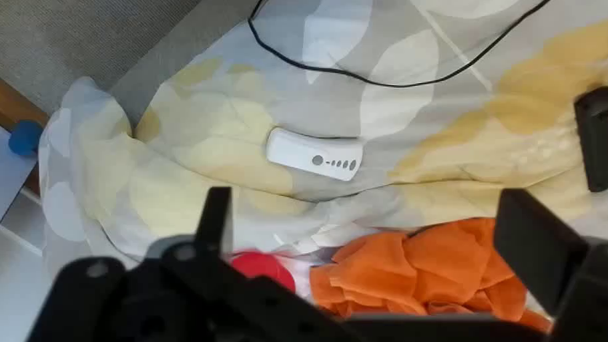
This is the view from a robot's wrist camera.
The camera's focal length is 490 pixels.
[request] Jaw opening for the white remote seen at (329, 157)? I need it in cm.
[reply] 4.8 cm
[request] How long is the white remote seen at (329, 157), measured along its longest visible side? I need it in cm.
[reply] 13.4 cm
[request] the depth at the white remote seen at (329, 157)? I need it in cm.
[reply] 66.3 cm
